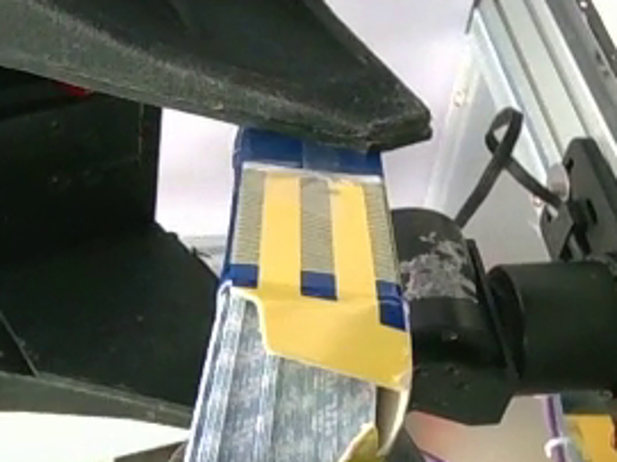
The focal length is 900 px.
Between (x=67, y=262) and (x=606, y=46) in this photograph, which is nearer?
(x=67, y=262)

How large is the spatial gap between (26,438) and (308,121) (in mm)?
297

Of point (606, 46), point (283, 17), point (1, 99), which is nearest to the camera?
point (283, 17)

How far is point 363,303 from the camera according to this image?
9.6 cm

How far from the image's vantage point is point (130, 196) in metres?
0.219

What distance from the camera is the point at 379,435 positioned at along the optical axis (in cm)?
8.5

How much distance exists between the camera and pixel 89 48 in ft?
0.449

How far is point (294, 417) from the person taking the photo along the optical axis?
3.27 inches

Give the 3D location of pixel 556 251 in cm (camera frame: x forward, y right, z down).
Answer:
(47.5, 13.3, 1.1)

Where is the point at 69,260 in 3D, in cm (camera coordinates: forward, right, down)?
(20.9, -5.5, 0.7)

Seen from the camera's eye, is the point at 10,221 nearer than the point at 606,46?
Yes

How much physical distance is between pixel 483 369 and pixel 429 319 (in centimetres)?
3.5

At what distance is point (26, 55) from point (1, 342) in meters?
0.073

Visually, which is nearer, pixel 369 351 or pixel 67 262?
pixel 369 351

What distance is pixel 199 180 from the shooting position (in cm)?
70.8

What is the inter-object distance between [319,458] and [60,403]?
12.2 cm

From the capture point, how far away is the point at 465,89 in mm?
655

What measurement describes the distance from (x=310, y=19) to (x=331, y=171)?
0.122 ft

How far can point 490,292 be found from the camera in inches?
15.74

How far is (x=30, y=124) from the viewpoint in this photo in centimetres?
19.5

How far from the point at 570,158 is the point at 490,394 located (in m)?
0.154

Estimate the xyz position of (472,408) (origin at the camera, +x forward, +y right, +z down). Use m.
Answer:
(0.382, 0.071, 0.077)

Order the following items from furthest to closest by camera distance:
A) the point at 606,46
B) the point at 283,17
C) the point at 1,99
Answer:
the point at 606,46 → the point at 1,99 → the point at 283,17
